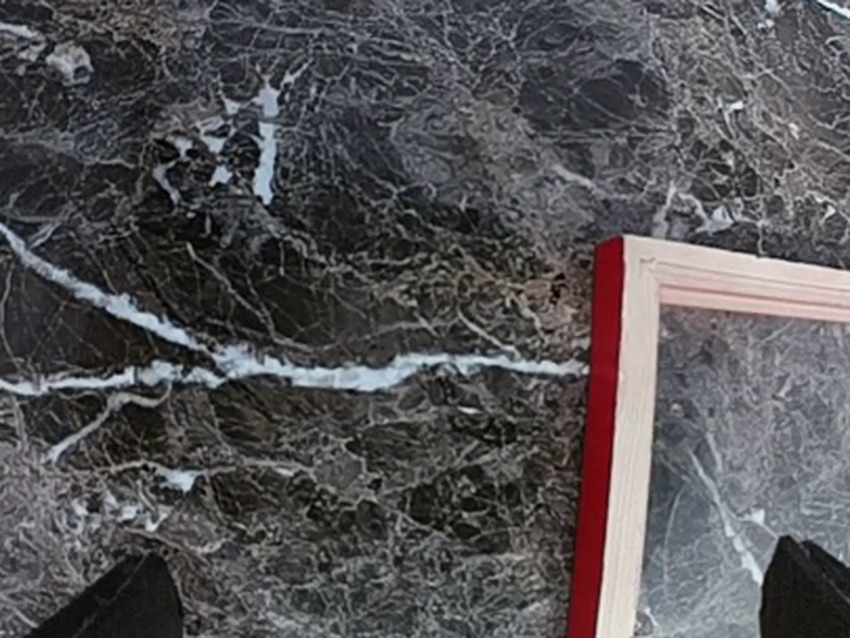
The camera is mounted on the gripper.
sideways offset of the pane at pixel <848, 437> from fingertips	Right: 17.7 cm.
jaw tips to the pane at pixel <848, 437> forward along the gripper's axis	16.1 cm.
